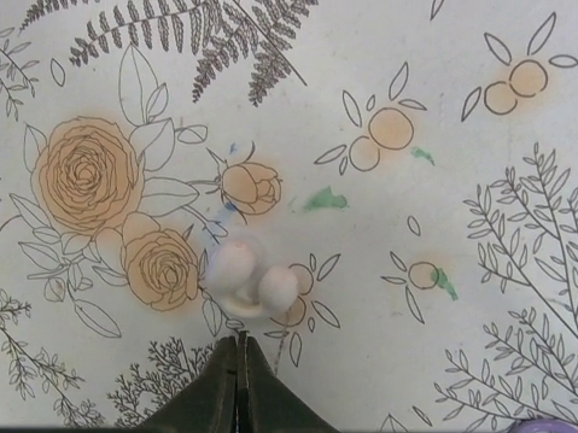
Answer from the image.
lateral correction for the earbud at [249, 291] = 0.3 centimeters right
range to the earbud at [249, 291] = 15.0 centimeters
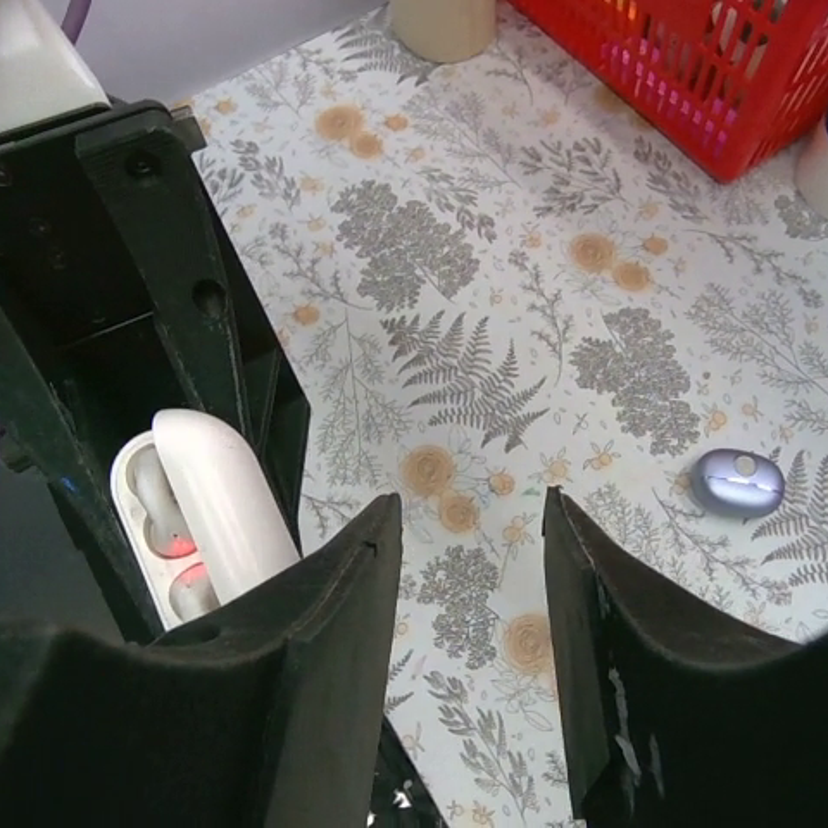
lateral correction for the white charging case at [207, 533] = 5.5 centimeters left
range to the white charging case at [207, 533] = 14.1 centimeters
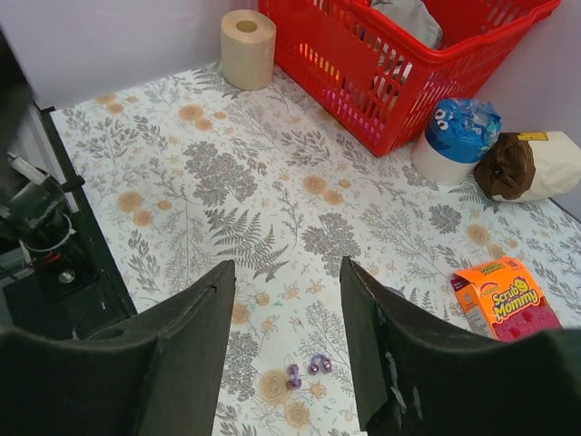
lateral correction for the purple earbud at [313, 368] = 3.1 centimeters right
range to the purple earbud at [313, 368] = 45.9 centimeters
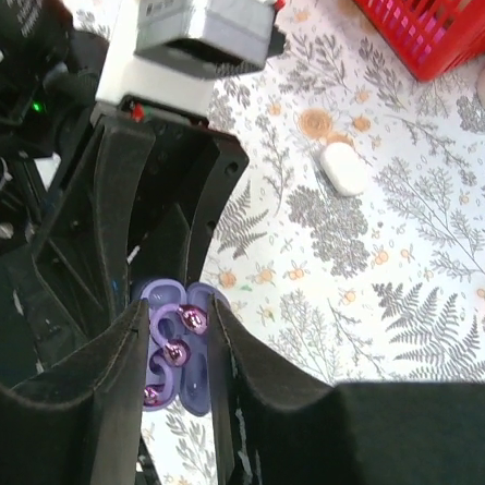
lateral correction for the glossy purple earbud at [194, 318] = 0.7 centimeters right
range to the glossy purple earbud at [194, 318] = 19.7 centimeters
